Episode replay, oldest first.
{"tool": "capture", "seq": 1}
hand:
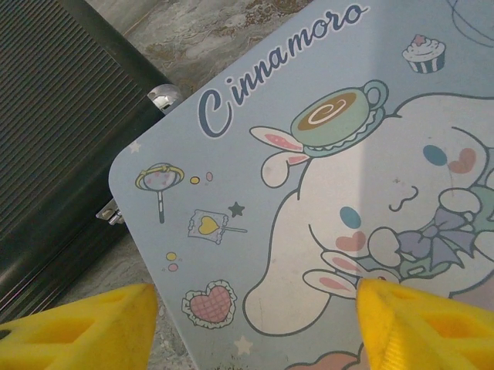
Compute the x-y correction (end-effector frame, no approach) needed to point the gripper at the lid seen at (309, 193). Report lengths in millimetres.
18 millimeters right / 25 millimeters up
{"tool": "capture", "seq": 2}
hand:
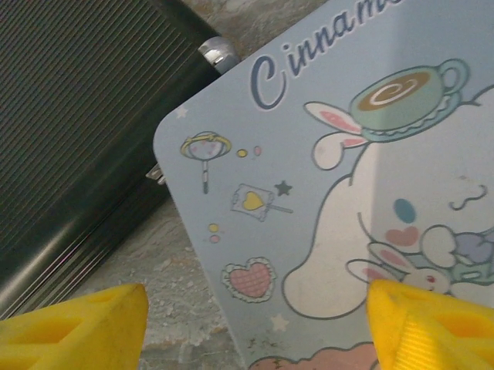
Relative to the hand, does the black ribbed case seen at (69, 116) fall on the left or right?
left
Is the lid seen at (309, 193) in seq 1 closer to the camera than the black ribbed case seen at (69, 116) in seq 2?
yes
